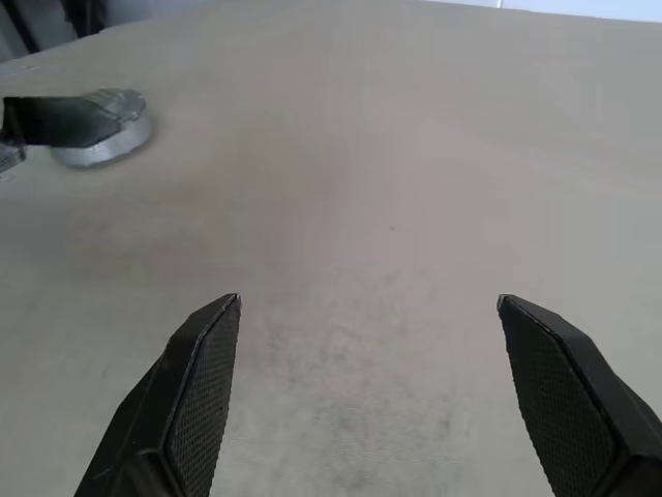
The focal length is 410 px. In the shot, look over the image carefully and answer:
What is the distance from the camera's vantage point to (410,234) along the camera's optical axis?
0.808 feet

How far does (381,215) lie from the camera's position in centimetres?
26.1

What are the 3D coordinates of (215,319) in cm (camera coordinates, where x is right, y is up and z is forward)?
(-2.5, -1.6, 8.9)

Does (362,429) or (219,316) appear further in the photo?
(362,429)

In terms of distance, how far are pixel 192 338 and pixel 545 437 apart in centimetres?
7.2

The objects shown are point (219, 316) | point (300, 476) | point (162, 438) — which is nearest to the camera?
point (162, 438)

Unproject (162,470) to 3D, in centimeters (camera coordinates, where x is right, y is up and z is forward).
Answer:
(-2.6, -3.4, 6.2)

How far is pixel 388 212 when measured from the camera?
0.262 m

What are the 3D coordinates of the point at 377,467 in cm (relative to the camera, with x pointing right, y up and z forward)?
(2.0, -9.0, 16.5)

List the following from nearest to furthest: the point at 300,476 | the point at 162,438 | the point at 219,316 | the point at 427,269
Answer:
the point at 162,438
the point at 219,316
the point at 300,476
the point at 427,269

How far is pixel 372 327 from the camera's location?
0.207 metres

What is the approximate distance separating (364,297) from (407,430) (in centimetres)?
7.0

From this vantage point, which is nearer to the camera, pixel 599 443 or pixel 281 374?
pixel 599 443

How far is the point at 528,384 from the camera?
0.087m

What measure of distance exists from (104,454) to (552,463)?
0.079 metres

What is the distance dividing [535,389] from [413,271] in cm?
14.5

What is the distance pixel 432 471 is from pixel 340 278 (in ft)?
0.345

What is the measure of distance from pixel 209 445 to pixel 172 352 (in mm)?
19

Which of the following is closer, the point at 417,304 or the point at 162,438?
the point at 162,438

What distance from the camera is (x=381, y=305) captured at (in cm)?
21.5

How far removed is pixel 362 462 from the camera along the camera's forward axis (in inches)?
6.56

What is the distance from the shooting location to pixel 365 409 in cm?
18.2

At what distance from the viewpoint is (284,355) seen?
201 millimetres
